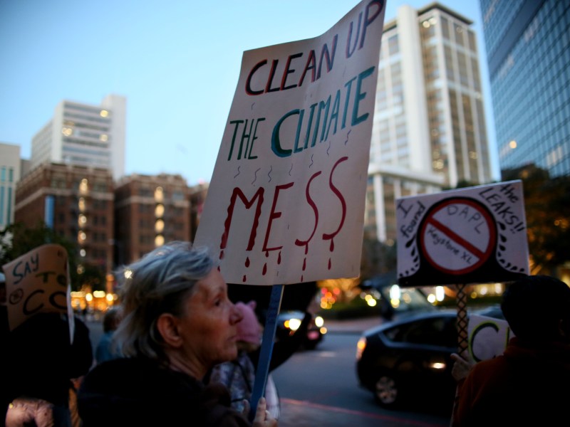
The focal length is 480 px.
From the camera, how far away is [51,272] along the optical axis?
10.1 ft

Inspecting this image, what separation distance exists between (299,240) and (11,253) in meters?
5.61

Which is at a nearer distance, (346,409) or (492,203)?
(492,203)

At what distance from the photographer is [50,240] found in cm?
1561

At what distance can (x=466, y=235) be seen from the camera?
3053 millimetres

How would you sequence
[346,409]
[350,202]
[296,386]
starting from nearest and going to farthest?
[350,202] → [346,409] → [296,386]

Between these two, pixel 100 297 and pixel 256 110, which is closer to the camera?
pixel 256 110

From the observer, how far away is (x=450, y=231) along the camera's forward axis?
3135 mm

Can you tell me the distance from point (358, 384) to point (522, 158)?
38.0 metres

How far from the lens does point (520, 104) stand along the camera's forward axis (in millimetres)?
40711

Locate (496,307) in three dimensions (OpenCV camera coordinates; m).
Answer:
(2.71, 1.21, 6.18)

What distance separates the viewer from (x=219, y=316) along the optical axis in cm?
150

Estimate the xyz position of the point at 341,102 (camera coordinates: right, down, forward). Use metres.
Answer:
(0.23, -0.46, 1.97)

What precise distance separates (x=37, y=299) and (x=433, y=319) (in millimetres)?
6394

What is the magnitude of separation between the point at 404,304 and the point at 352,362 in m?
8.51

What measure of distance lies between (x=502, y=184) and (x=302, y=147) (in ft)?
4.96

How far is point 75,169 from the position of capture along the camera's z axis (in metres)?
68.1

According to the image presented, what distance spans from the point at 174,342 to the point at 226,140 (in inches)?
47.1

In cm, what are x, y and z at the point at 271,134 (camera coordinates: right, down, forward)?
(-6, -37, 223)

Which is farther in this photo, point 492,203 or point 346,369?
point 346,369

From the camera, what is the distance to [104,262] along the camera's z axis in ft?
241

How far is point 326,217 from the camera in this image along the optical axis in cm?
189

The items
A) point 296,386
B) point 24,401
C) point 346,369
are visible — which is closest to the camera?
point 24,401
